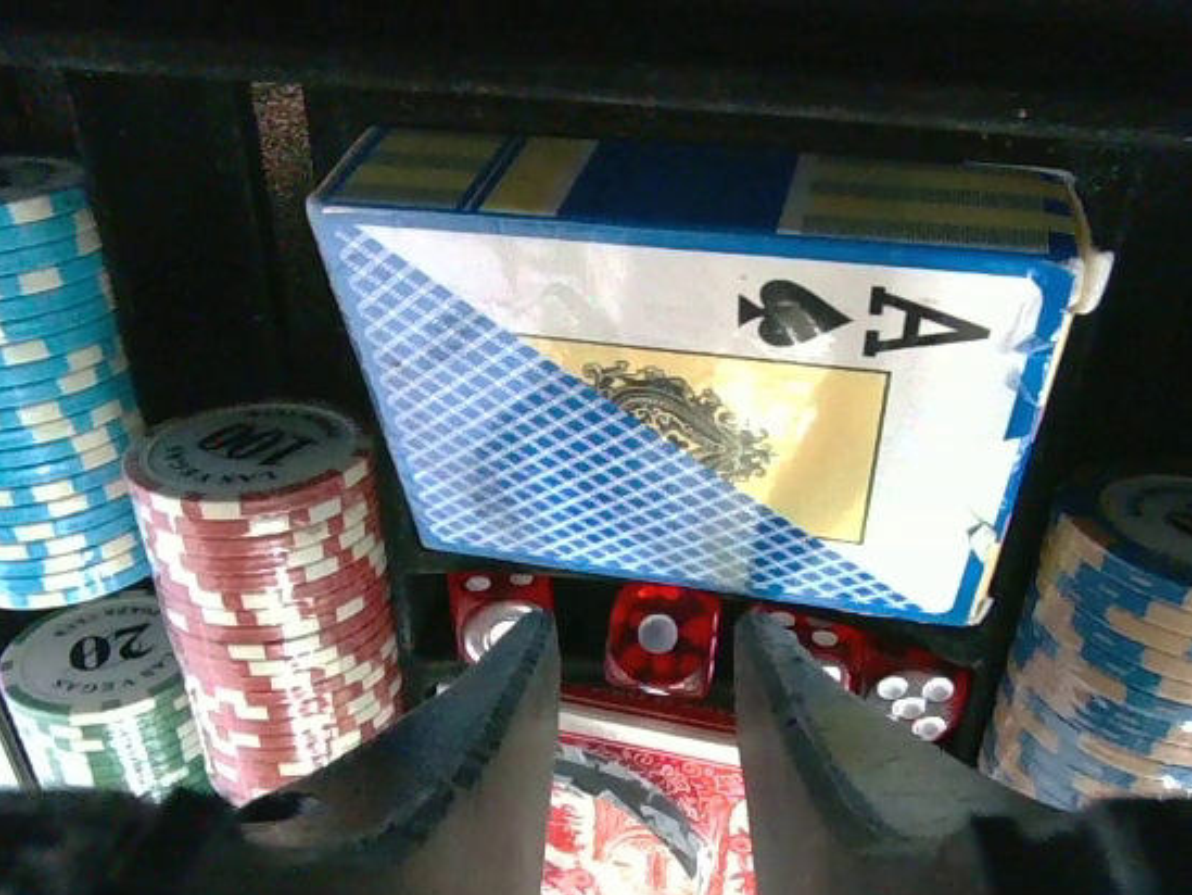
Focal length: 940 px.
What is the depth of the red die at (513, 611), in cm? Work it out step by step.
Real size ≈ 1.7 cm
Edge pixels: (455, 619), (551, 606)
Size in pixels = √((551 − 455)² + (619 − 606)²) = 97 px
Depth = focal length × real size / size in pixels = 940 × 1.7 / 97 = 16.5 cm
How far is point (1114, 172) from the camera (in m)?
0.11
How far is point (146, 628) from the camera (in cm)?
19.6
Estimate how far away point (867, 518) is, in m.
0.13
